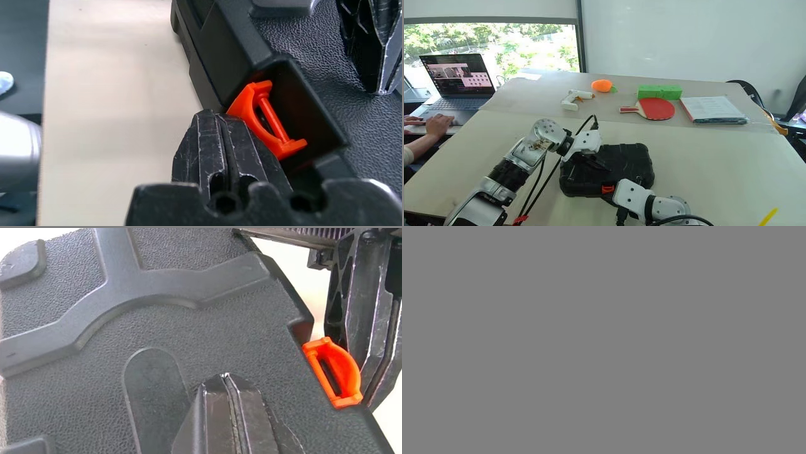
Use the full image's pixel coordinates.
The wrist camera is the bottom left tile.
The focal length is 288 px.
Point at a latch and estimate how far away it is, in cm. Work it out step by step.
Pixel: (333, 372)
Edges: (319, 338), (355, 405)
Span in the image = √((355 - 319)² + (405 - 338)²) = 76 px
True span ≈ 2.8 cm
Distance from the camera = focal length · true span / span in the image = 288 · 2.8 / 76 = 10.6 cm
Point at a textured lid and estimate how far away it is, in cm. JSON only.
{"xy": [114, 340], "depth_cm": 11.6}
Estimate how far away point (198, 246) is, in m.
0.14
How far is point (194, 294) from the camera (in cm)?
12.3
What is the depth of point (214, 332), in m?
0.12
